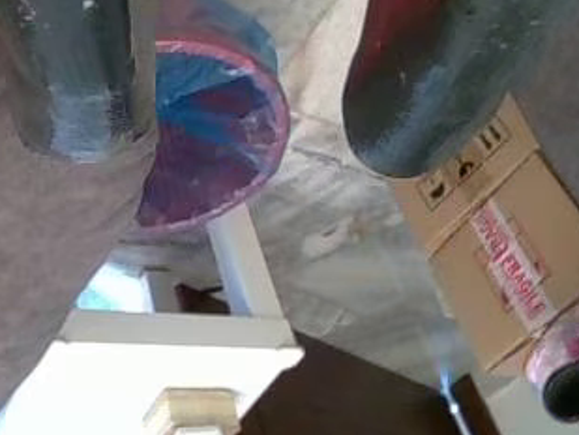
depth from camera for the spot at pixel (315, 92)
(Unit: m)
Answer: About 1.104 m
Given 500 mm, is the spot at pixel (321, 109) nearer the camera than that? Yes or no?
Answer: No
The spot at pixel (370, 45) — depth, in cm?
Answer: About 9.9 cm
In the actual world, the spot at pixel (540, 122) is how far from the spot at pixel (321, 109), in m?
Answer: About 0.449 m
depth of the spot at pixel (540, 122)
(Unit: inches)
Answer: About 29.0 in
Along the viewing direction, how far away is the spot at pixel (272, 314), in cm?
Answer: About 98.9 cm
